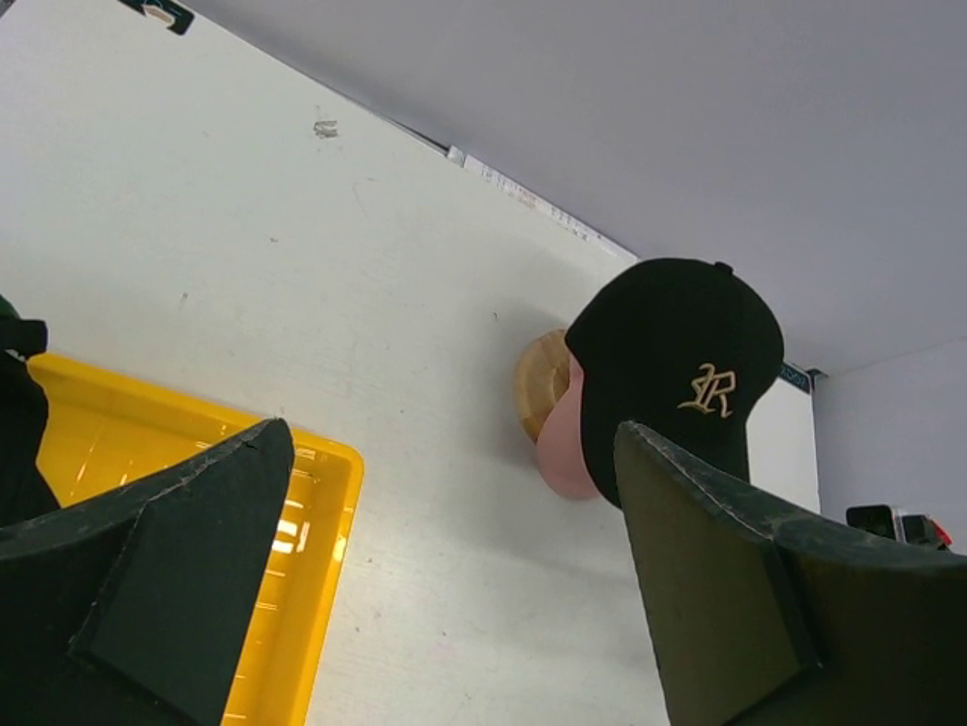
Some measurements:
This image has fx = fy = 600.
Lining my fingers up with the black hat takes a sideways move of 17 cm right.
Lining my fingers up with the yellow tray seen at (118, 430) takes a sideways move of 26 cm left.
The axial distance from the jaws to the yellow tray is 16 cm.
Ignoring sideways offset, the black hat is ahead of the fingertips along the gripper's axis by 24 cm.
